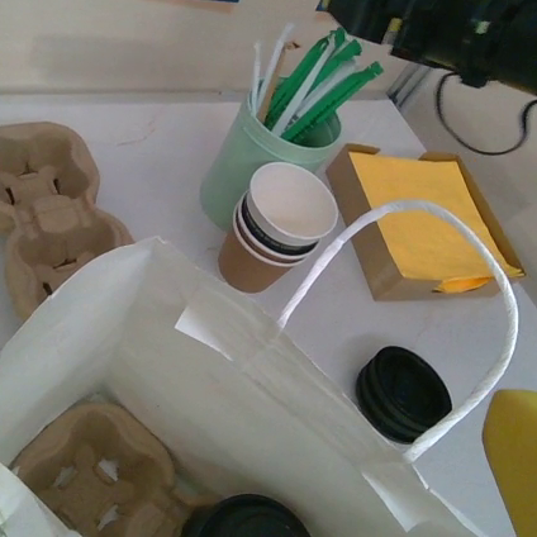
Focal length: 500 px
### In the left-right direction, how far is the bag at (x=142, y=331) from the fingers?
[a] 5.3 centimeters left
[b] 5.3 centimeters right
a

### How far forward must the end effector still travel before its fingertips come level with the bag?
[a] 17.4 centimeters
[b] 25.6 centimeters
a

